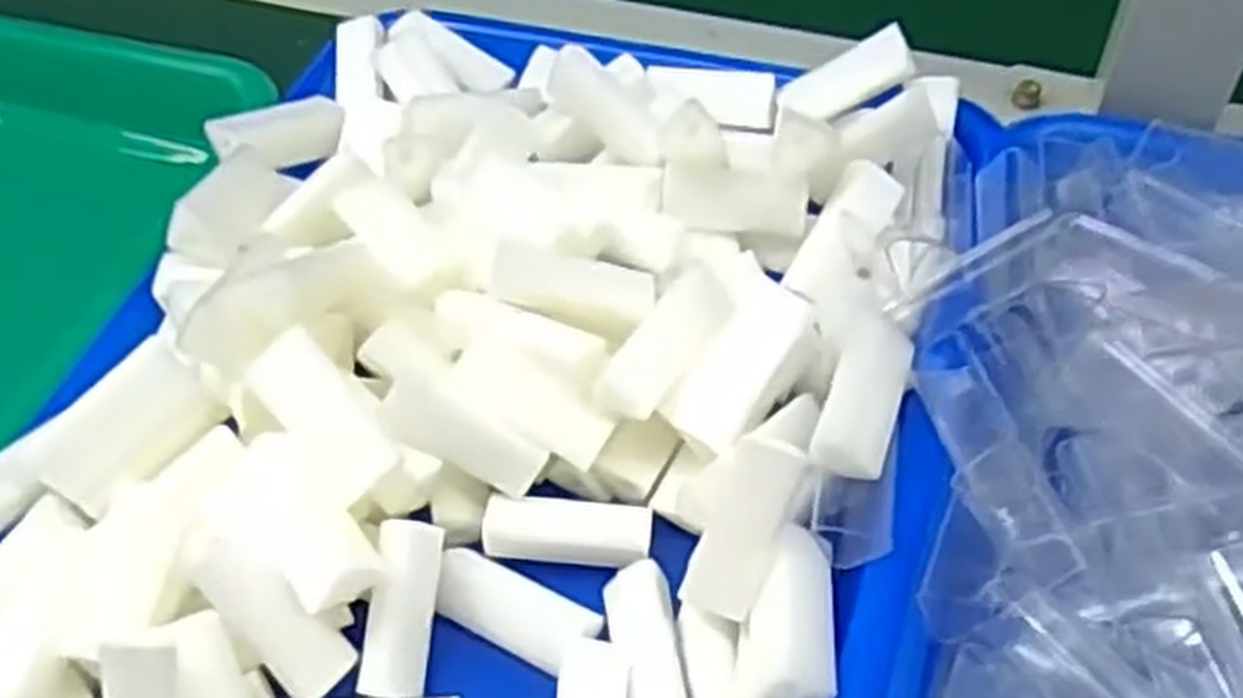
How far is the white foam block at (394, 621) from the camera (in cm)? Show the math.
Edge pixels: (415, 520), (388, 697)
Real size: about 4.8 cm
Size in pixels = sqrt((415 - 388)^2 + (697 - 520)^2) = 179 px
Focal length: about 1160 px
Distance = focal length * real size / size in pixels = 1160 * 4.8 / 179 = 31.1 cm
